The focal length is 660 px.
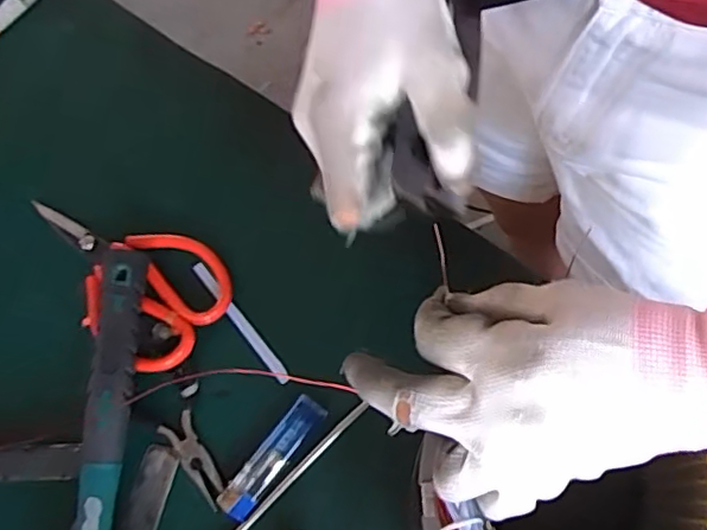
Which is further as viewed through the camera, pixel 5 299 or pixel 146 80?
pixel 146 80

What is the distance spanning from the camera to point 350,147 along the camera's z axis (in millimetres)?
278

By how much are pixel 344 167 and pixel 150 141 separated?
300 millimetres

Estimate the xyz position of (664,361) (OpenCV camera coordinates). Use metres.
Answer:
(0.113, 0.035, 0.222)

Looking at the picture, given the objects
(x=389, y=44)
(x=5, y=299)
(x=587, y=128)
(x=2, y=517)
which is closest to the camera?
(x=389, y=44)

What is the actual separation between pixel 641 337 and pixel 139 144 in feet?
1.38

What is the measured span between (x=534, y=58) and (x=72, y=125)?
0.35 m

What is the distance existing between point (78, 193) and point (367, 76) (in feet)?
1.05

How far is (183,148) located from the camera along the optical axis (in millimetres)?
533

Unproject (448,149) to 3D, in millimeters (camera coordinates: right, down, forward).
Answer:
(41, -47, 275)

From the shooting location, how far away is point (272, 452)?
1.434ft

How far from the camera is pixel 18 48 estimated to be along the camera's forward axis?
584 millimetres

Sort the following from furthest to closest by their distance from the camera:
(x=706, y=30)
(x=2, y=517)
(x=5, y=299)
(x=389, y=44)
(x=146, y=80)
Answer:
(x=146, y=80) > (x=5, y=299) > (x=2, y=517) > (x=706, y=30) > (x=389, y=44)

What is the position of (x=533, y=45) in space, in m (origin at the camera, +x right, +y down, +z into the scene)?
(0.112, -0.134, 0.399)

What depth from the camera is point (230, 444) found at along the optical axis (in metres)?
0.44

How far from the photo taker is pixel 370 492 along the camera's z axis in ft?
1.40

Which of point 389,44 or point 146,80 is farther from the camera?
point 146,80

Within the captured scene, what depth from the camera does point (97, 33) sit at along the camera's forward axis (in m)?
0.58

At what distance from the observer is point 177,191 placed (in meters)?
0.52

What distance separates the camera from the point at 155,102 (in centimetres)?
54.7

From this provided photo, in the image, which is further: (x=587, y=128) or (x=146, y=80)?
(x=146, y=80)

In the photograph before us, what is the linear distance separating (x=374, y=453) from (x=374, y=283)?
155mm

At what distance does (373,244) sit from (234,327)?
139 mm
